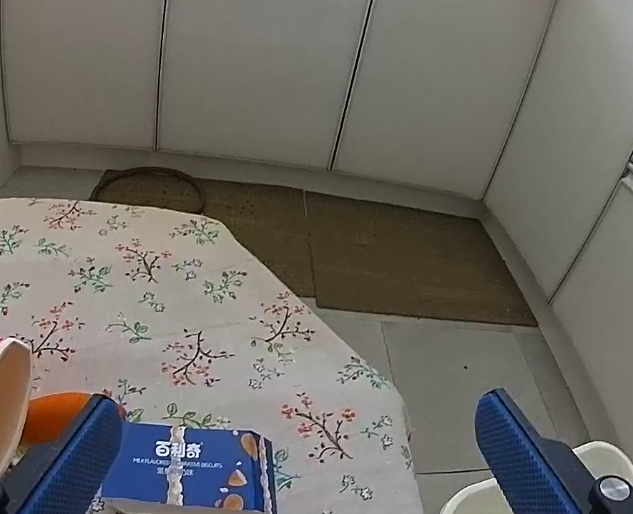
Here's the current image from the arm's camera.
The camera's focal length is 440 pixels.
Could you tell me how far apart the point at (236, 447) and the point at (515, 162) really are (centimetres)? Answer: I'd say 92.2 centimetres.
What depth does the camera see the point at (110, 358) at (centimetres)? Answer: Roughly 29.4 centimetres from the viewpoint.
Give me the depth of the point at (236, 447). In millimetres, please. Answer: That's 248 millimetres.
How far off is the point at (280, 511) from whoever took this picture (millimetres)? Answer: Depth: 236 millimetres.
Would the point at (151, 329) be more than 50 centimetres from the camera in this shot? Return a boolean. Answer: False
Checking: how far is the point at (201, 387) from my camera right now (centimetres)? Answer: The point at (201, 387) sits about 29.8 centimetres away.
